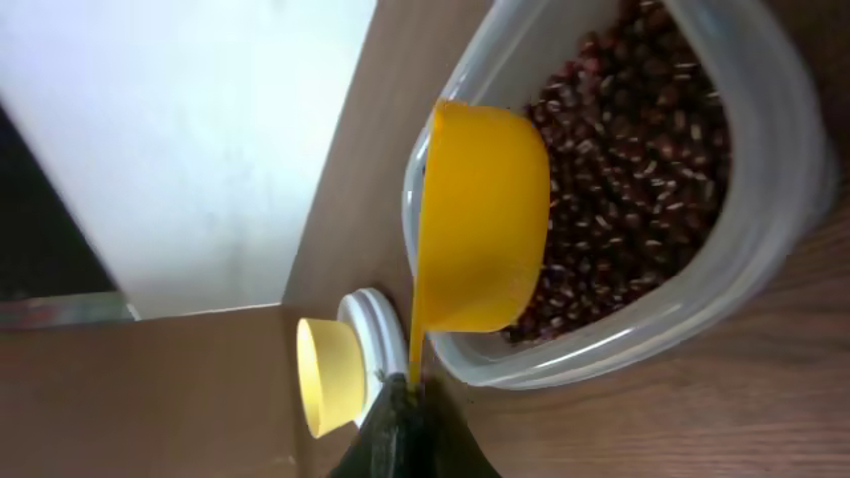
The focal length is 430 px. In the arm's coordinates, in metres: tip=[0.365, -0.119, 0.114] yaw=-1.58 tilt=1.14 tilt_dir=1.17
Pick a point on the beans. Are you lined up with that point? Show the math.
Beans: at (624, 173)
Going straight down, the gripper lands at: (594, 359)
Gap right in the image ≈ -0.019 m, ignoring height (the point only appears right of the landing spot because of the viewpoint)
Gap up in the image ≈ 0.053 m
Image right, in the arm's axes = (cos(yaw), sin(yaw)) = (cos(-1.58), sin(-1.58)) = (-0.009, -1.000)
Image up, in the arm's axes = (-sin(yaw), cos(yaw)) = (1.000, -0.009)
Move = gap right · image right + gap up · image up = -0.019 · (-0.009, -1.000) + 0.053 · (1.000, -0.009) = (0.053, 0.019) m
Goal = tip + move = (0.365, -0.119) + (0.053, 0.019) = (0.418, -0.100) m
Length of the move = √(0.053² + 0.019²) = 0.056 m
Lined up (within 0.02 m)? 0.056 ≥ 0.02, so no
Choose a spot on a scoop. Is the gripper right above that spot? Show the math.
Scoop: at (481, 218)
Going straight down, the gripper lands at: (594, 359)
Gap right in the image ≈ -0.008 m
Gap up in the image ≈ 0.038 m
Image right, in the arm's axes = (cos(yaw), sin(yaw)) = (cos(-1.58), sin(-1.58)) = (-0.009, -1.000)
Image up, in the arm's axes = (-sin(yaw), cos(yaw)) = (1.000, -0.009)
Move = gap right · image right + gap up · image up = -0.008 · (-0.009, -1.000) + 0.038 · (1.000, -0.009) = (0.038, 0.008) m
Goal = tip + move = (0.365, -0.119) + (0.038, 0.008) = (0.403, -0.111) m
Length of the move = √(0.038² + 0.008²) = 0.039 m
Lined up (within 0.02 m)? 0.039 ≥ 0.02, so no
